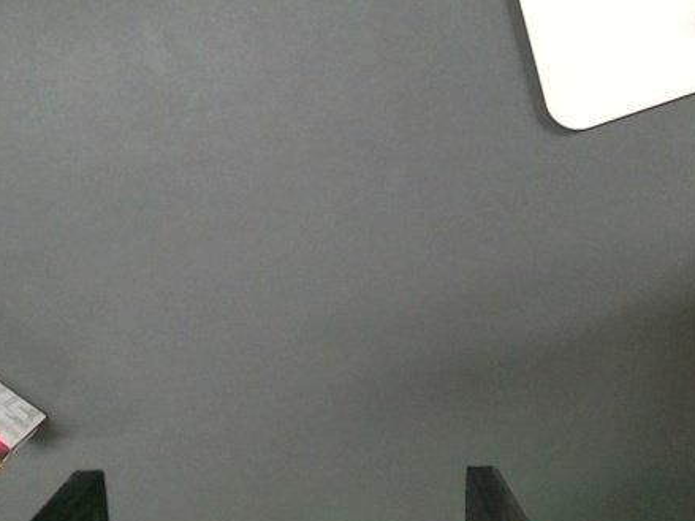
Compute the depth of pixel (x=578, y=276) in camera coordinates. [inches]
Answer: 25.7 inches
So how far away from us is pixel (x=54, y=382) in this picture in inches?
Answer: 25.8 inches
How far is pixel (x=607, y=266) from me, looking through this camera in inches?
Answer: 25.7 inches
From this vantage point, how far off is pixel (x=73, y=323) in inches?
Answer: 25.3 inches
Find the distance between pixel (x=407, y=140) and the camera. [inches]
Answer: 24.4 inches
